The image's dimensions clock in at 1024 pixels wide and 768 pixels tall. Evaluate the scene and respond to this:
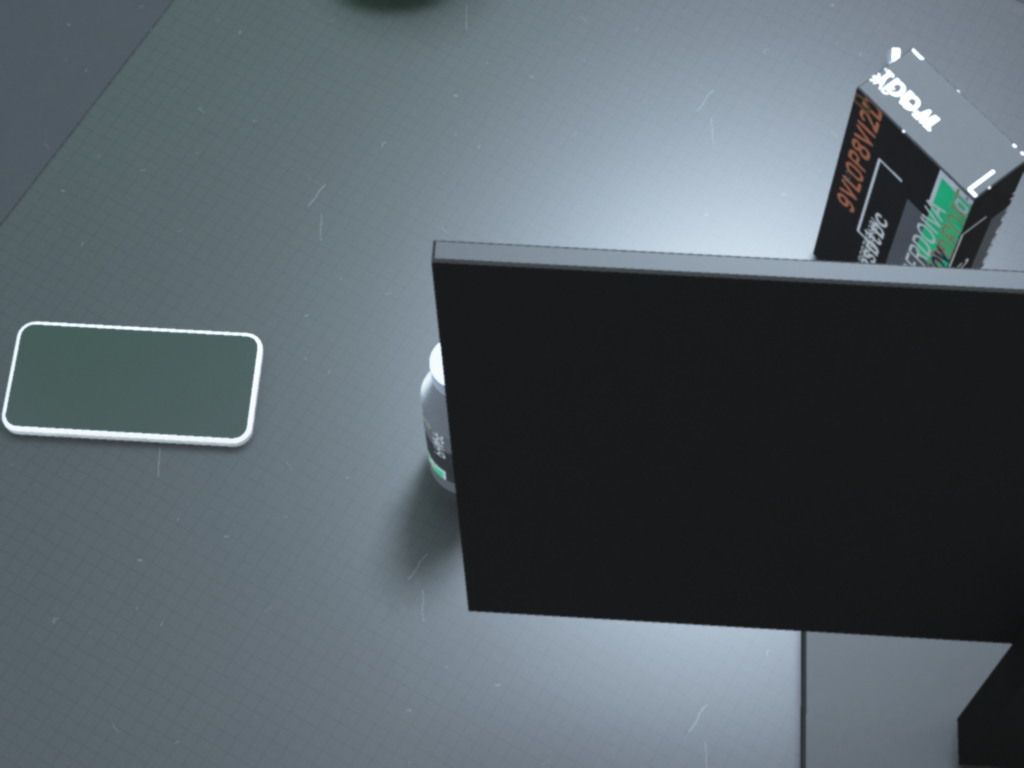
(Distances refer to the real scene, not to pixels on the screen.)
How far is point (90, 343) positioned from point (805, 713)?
46.3 cm

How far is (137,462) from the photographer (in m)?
1.121

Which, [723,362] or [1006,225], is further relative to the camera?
[1006,225]

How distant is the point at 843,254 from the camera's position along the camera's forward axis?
113.8 cm

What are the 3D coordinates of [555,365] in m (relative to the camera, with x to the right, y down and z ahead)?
(0.015, -0.006, 0.678)

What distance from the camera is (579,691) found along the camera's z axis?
3.480 feet

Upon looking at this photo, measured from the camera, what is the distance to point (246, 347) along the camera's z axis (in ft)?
3.746

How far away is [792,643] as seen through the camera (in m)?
1.071

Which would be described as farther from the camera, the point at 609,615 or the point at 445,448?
the point at 445,448

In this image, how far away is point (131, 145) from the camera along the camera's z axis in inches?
47.66

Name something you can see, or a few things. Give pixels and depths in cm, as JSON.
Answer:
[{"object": "box", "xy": [917, 174], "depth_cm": 101.1}]

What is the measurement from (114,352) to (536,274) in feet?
1.893

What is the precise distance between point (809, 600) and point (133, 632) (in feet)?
1.302

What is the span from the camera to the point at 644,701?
1.058 meters

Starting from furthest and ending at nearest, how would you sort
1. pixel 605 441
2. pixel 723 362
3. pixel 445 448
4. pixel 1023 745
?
pixel 445 448, pixel 1023 745, pixel 605 441, pixel 723 362

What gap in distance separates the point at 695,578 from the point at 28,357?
0.466 m

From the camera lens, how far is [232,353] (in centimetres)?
114.0

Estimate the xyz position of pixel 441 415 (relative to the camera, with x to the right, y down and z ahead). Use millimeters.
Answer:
(-37, 17, 1023)
